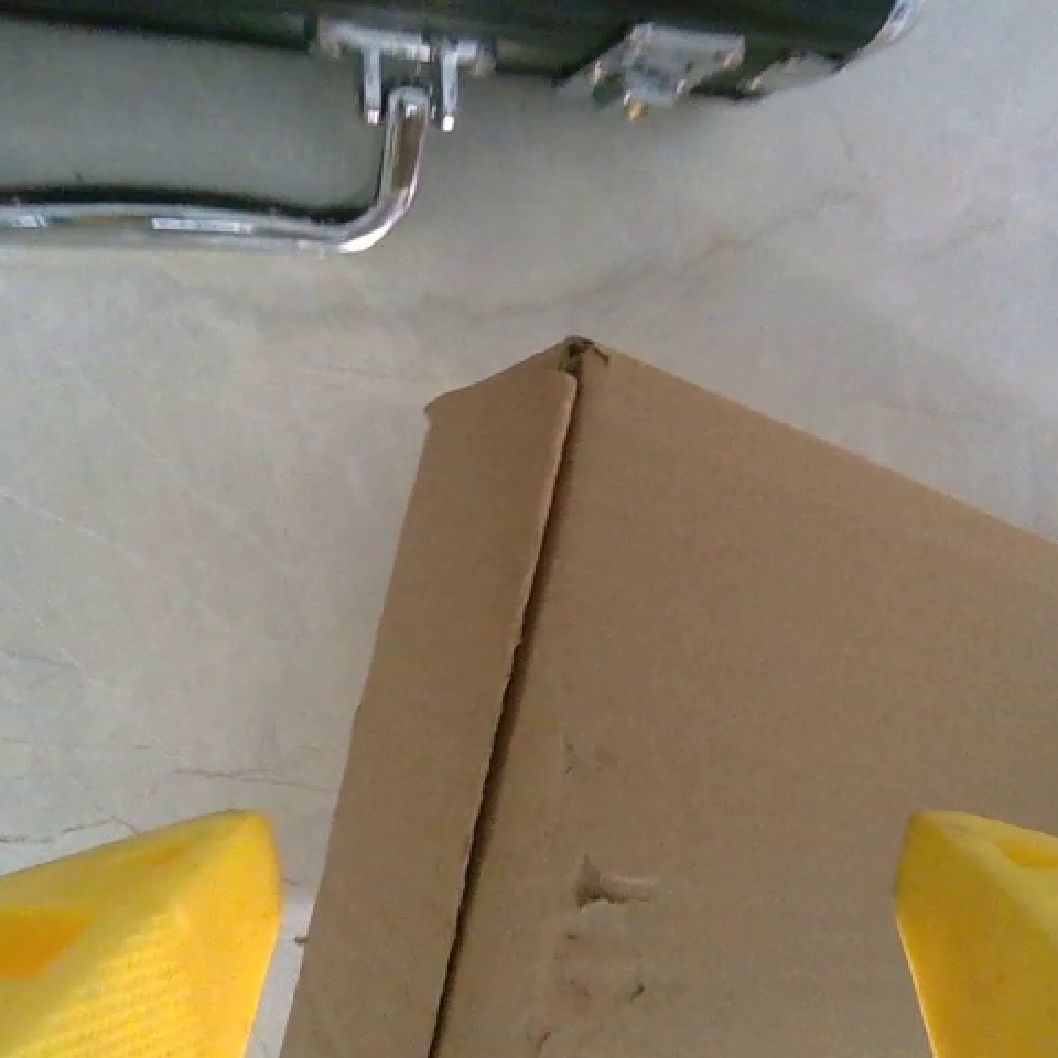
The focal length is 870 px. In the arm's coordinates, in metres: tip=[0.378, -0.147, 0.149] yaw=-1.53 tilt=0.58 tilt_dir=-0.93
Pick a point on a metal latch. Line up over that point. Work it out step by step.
Metal latch: pixel (655, 65)
Going straight down, the gripper lands at: (477, 756)
Gap right in the image: about 0.061 m
Gap up in the image: about 0.118 m
Image right, in the arm's axes = (cos(yaw), sin(yaw)) = (cos(-1.53), sin(-1.53)) = (0.041, -0.999)
Image up, in the arm's axes = (-sin(yaw), cos(yaw)) = (0.999, 0.041)
Move = gap right * image right + gap up * image up = 0.061 * (0.041, -0.999) + 0.118 * (0.999, 0.041) = (0.120, -0.056) m
Goal = tip + move = (0.378, -0.147) + (0.120, -0.056) = (0.498, -0.203) m
Length of the move = sqrt(0.120^2 + (-0.056)^2) = 0.132 m
Lined up already (within 0.02 m)? 0.132 >= 0.02, so no
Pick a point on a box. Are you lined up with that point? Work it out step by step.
Box: pixel (691, 649)
Going straight down, the gripper lands at: (477, 756)
Gap right in the image: about 0.038 m
Gap up in the image: about 0.009 m
Image right, in the arm's axes = (cos(yaw), sin(yaw)) = (cos(-1.53), sin(-1.53)) = (0.041, -0.999)
Image up, in the arm's axes = (-sin(yaw), cos(yaw)) = (0.999, 0.041)
Move = gap right * image right + gap up * image up = 0.038 * (0.041, -0.999) + 0.009 * (0.999, 0.041) = (0.011, -0.038) m
Goal = tip + move = (0.378, -0.147) + (0.011, -0.038) = (0.389, -0.185) m
Length of the move = sqrt(0.011^2 + (-0.038)^2) = 0.040 m
Lined up (within 0.02 m)? 0.040 >= 0.02, so no
